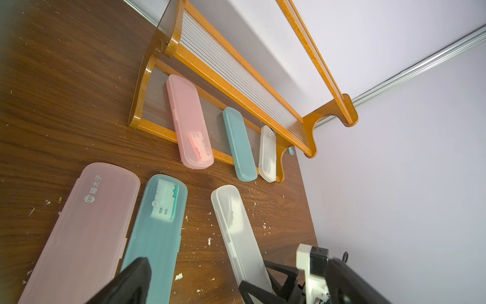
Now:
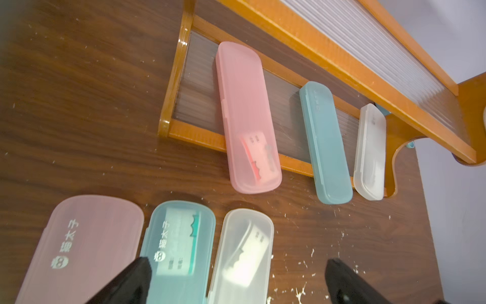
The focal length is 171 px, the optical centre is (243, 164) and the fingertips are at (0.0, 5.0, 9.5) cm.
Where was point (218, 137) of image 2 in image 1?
[171, 132]
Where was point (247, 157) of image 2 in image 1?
[192, 145]
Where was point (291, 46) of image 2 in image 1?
[214, 85]
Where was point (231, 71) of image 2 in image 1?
[178, 93]
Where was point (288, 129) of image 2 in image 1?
[216, 134]
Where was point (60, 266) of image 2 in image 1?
[90, 201]
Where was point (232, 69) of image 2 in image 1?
[179, 92]
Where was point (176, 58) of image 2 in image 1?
[144, 79]
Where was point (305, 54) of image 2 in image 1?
[222, 90]
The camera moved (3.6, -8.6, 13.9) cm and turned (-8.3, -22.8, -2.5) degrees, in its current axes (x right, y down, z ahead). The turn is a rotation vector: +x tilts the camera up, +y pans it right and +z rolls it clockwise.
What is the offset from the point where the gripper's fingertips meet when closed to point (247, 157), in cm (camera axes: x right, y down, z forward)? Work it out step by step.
In image 1: (192, 145)
Lens distortion: small
Without the rotation = (192, 145) rotated by (8.3, 22.8, 2.5) degrees = (263, 119)
Parallax in y = 119 − 157 = -38 px
Pixels from centre = 119 − 164 = -45 px
Depth = (focal length × move down − pixels from centre × move ahead) ÷ parallax = (171 × (-8.6) − (-45) × 13.9) ÷ (-38) = (-1470.6 − (-625.5)) ÷ (-38) = -845.1 ÷ (-38) = 22.2 cm
Right of the camera = (x − centre x) × depth ÷ focal length = (247 − 243) × 22.2 ÷ 171 = 0.5 cm
Down from the camera = (y − centre y) × depth ÷ focal length = (157 − 164) × 22.2 ÷ 171 = -0.9 cm
Offset = (right, down, depth) − fingertips = (0.5, -0.9, 22.2) − (0.0, 5.0, 9.5) = (0.5, -5.9, 12.7) cm
Between the fingers? no
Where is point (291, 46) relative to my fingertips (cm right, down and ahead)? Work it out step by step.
In image 1: (214, 85)
Lens distortion: small
Without the rotation = (214, 85) rotated by (8.3, 22.8, 2.5) degrees = (288, 51)
Parallax in y = 51 − 46 = 5 px, too small to triangulate
Depth by eye ≈ 13.7 cm
Right of the camera ≈ 3.9 cm
Down from the camera ≈ -8.9 cm
Offset = (right, down, depth) − fingertips = (3.9, -8.9, 13.7) − (0.0, 5.0, 9.5) = (3.9, -13.9, 4.2) cm
Between the fingers? no
